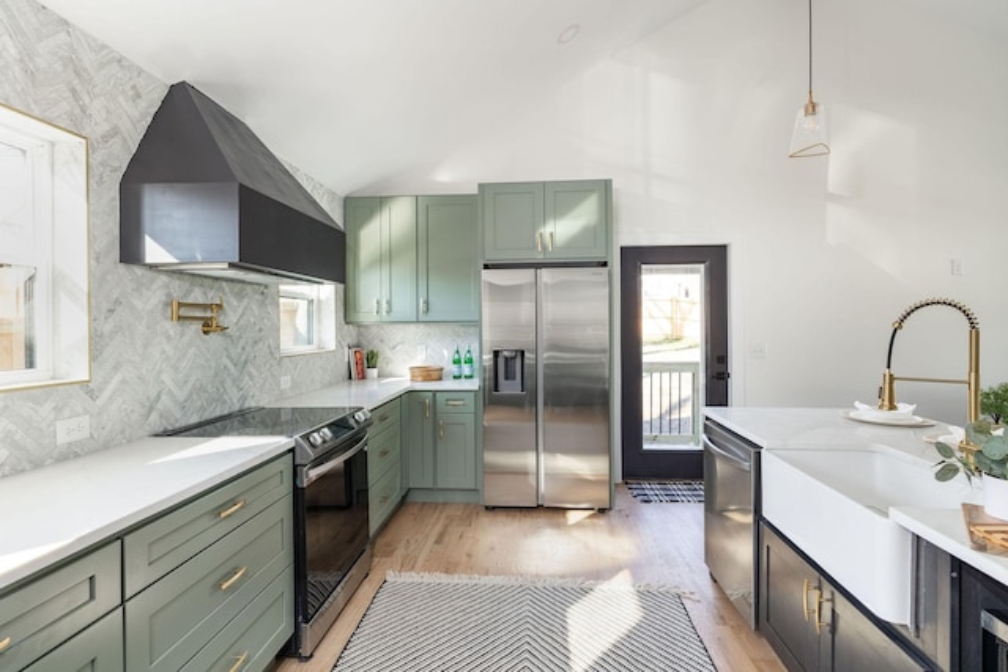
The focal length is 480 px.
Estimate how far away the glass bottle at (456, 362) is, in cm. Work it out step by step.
Edges: (457, 347), (457, 379)
Actual size ≈ 26.7 cm
Size in pixels = 379 - 347 = 32 px
Distance from the camera = focal length * actual size / size in pixels = 480 * 26.7 / 32 = 400.5 cm
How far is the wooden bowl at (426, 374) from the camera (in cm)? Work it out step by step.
Edges: (409, 374), (443, 372)
Actual size ≈ 27.4 cm
Size in pixels = sqrt((443 - 409)^2 + (374 - 372)^2) = 34 px
Distance from the camera = focal length * actual size / size in pixels = 480 * 27.4 / 34 = 386.8 cm
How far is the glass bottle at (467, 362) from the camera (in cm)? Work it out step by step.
Edges: (468, 346), (468, 378)
Actual size ≈ 26.9 cm
Size in pixels = 378 - 346 = 32 px
Distance from the camera = focal length * actual size / size in pixels = 480 * 26.9 / 32 = 403.5 cm
